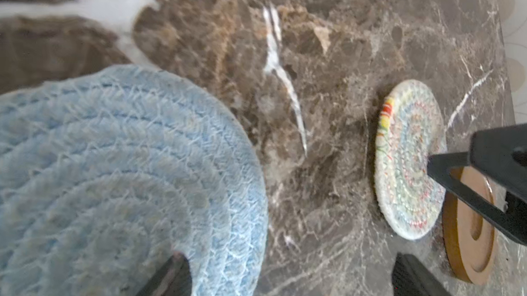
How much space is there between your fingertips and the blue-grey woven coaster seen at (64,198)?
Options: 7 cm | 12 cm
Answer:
7 cm
